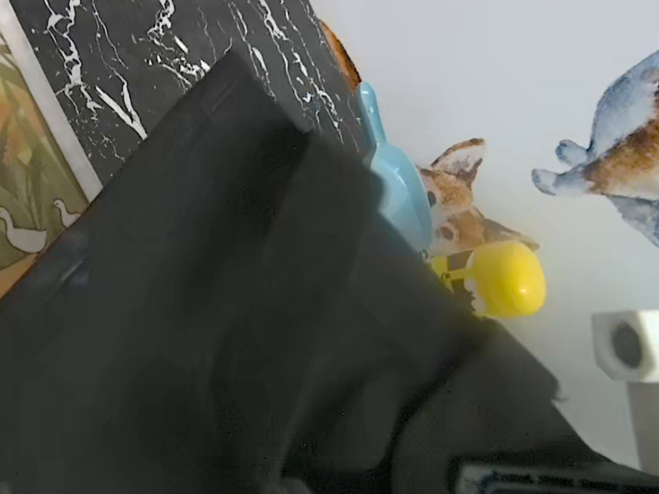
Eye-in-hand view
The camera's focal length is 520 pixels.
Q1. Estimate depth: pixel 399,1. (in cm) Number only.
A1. 68.7

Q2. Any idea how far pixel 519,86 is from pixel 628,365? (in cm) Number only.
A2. 42.8

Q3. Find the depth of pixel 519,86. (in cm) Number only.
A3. 67.6

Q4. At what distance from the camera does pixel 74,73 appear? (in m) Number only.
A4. 0.364

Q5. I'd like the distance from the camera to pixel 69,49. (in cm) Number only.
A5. 36.5

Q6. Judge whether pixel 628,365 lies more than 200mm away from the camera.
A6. Yep

